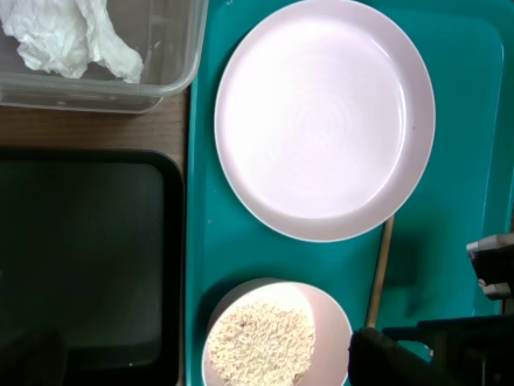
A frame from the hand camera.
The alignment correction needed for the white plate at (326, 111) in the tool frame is 3.8 inches right and 0.3 inches up.
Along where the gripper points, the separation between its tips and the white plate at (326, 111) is 9.6 inches.
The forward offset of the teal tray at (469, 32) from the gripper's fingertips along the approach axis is 11.6 inches.
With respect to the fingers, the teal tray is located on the right.
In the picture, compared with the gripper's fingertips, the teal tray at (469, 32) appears higher.
